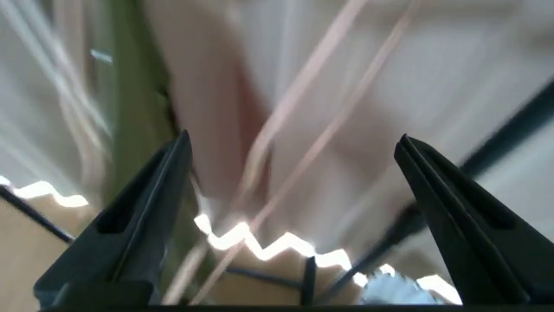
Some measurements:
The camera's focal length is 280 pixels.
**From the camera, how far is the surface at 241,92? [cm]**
It's about 49.8 cm away.

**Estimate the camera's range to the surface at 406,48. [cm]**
Looks like 37.6 cm.

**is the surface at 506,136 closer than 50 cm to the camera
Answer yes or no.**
Yes

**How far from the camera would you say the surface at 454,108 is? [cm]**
The surface at 454,108 sits about 44.4 cm away.

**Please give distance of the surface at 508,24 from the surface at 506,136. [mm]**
Best guess: 206 mm.

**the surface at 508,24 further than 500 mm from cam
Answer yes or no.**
No

